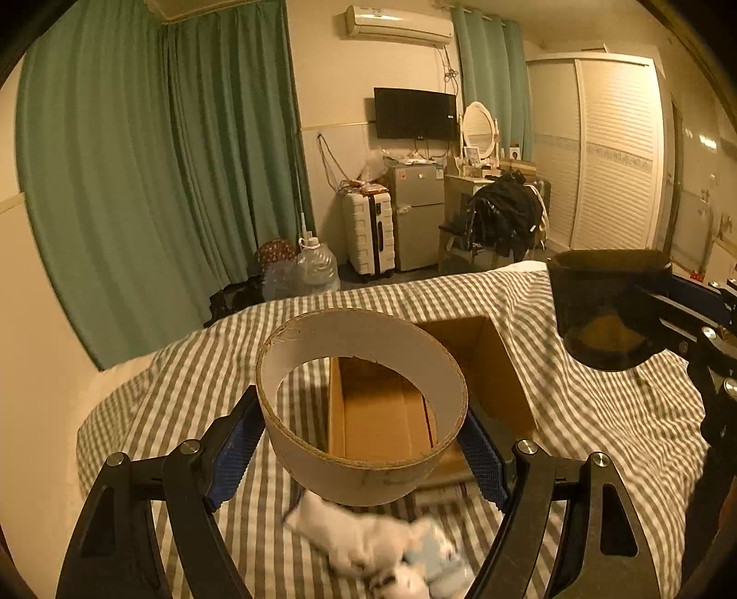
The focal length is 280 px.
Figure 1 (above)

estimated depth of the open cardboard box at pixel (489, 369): 36 centimetres
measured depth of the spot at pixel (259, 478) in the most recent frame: 27 centimetres
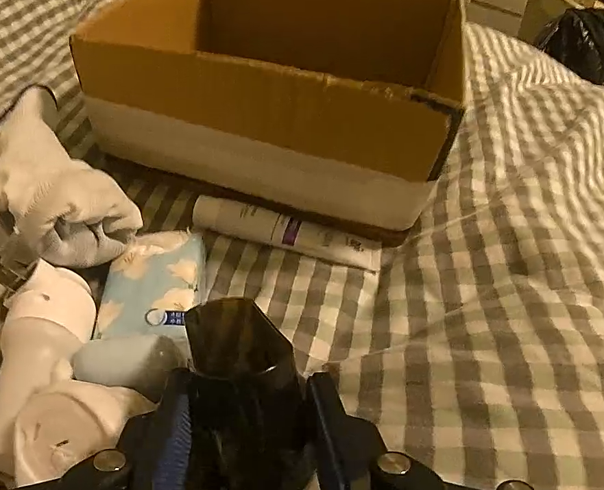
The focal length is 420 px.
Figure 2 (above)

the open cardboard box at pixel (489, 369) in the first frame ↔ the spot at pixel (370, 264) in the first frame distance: 166 centimetres
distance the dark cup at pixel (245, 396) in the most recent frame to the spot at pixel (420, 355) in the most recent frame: 8 centimetres
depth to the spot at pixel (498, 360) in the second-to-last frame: 33 centimetres
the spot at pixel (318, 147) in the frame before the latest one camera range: 182 centimetres
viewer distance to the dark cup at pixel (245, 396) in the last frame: 9 centimetres
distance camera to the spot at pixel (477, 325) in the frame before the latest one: 37 centimetres
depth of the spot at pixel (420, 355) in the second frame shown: 15 centimetres
